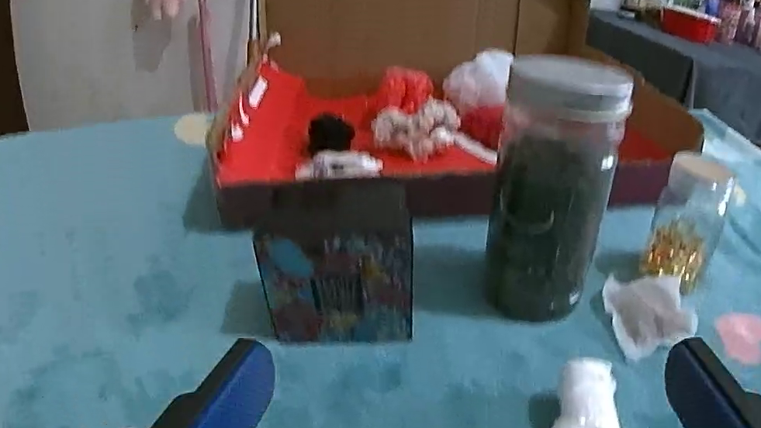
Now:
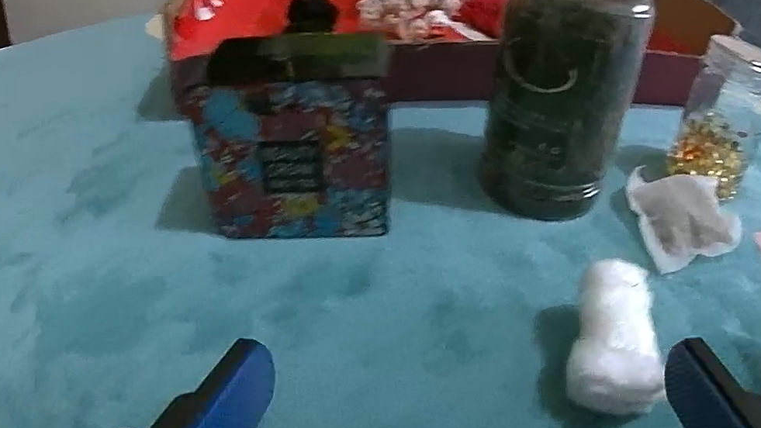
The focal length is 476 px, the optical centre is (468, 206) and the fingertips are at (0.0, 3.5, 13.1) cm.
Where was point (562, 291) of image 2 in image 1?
[548, 380]
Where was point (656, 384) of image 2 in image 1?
out of view
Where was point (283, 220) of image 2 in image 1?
[329, 331]
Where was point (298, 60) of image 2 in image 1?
[340, 215]
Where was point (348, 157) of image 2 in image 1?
[383, 286]
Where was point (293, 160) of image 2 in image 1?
[339, 288]
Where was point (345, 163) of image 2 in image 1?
[380, 291]
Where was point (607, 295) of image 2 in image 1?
[579, 386]
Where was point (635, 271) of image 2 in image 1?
[602, 366]
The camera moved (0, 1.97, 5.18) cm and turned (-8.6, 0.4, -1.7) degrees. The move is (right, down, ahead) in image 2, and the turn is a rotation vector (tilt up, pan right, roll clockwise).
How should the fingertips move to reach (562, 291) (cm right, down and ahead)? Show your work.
In image 1: (548, 380)
Lens distortion: too large to triangulate
Depth by eye ≈ 16.8 cm
Right of the camera = (x − centre x) × depth / focal length = (562 − 468) × 16.8 / 476 = 3.3 cm
Down from the camera = (y − centre y) × depth / focal length = (291 − 206) × 16.8 / 476 = 3.0 cm
Offset = (right, down, depth) − fingertips = (3.3, 3.0, 16.8) − (0.0, 3.5, 13.1) = (3.3, -0.5, 3.7) cm
Between the fingers? no
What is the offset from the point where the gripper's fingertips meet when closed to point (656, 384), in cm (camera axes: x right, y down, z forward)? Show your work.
In image 1: out of view, so can't triangulate
Depth by eye ≈ 12.0 cm
Right of the camera ≈ 5.3 cm
Down from the camera ≈ 5.0 cm
Offset = (right, down, depth) − fingertips = (5.3, 5.0, 12.0) − (0.0, 3.5, 13.1) = (5.3, 1.5, -1.1) cm
Between the fingers? no
